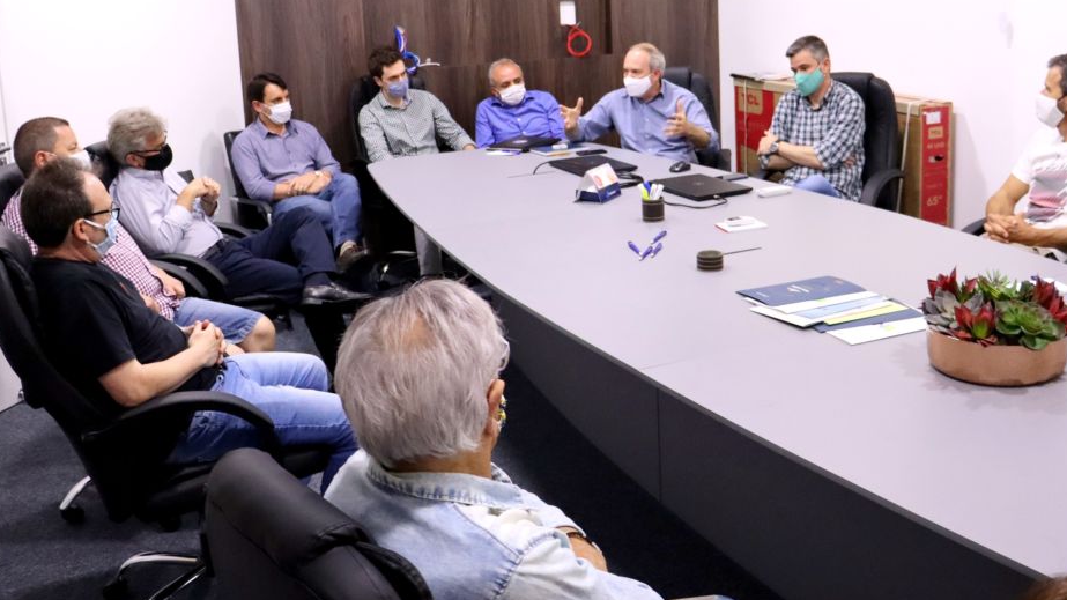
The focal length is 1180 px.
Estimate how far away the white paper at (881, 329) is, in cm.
267.8
